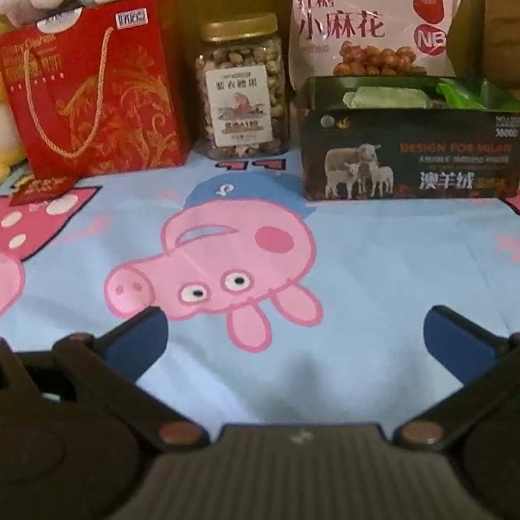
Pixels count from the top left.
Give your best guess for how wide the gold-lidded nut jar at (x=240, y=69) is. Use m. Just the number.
0.092
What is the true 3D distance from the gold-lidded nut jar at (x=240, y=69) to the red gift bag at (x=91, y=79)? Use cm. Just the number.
16.0
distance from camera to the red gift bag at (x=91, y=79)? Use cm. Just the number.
37.1
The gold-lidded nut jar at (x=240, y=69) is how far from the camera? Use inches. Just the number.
15.3
